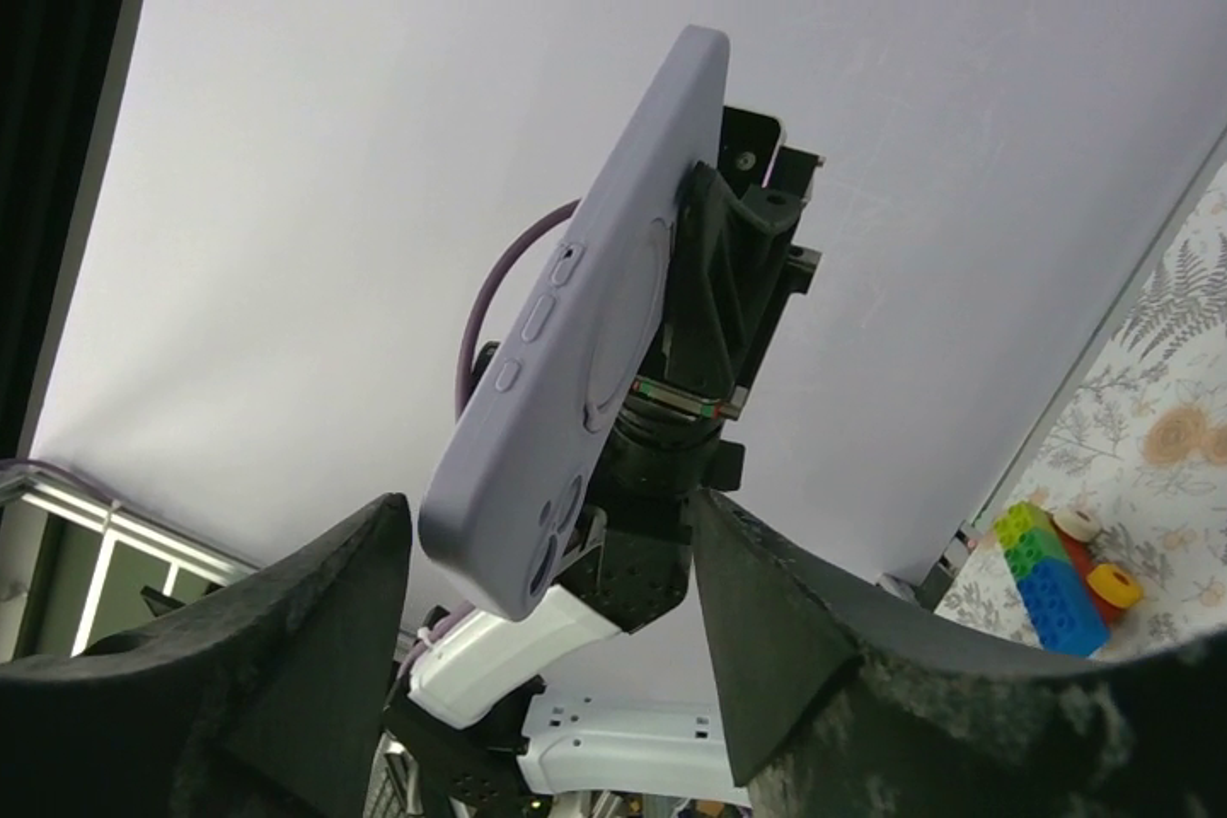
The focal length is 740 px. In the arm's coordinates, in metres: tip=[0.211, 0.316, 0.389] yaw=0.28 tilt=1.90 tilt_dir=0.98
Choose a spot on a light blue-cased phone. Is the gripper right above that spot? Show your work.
Light blue-cased phone: at (513, 469)
Going straight down, the gripper lands at: (550, 507)
Gap right in the picture ≈ 0.005 m, ignoring height (the point only appears left of the landing spot because of the viewpoint)
Gap up in the picture ≈ -0.006 m, ignoring height (the point only appears above the landing spot because of the viewpoint)
Picture right, in the arm's axes = (cos(yaw), sin(yaw)) = (cos(0.28), sin(0.28)) = (0.961, 0.276)
Picture up, in the arm's axes = (-sin(yaw), cos(yaw)) = (-0.276, 0.961)
Move = gap right × picture right + gap up × picture up = 0.005 × (0.961, 0.276) + (-0.006) × (-0.276, 0.961) = (0.006, -0.004) m
Target = tip + move = (0.211, 0.316) + (0.006, -0.004) = (0.217, 0.312) m
Length of the move = √(0.006² + (-0.004)²) = 0.007 m
Lined up (within 0.02 m)? 0.007 < 0.02, so yes
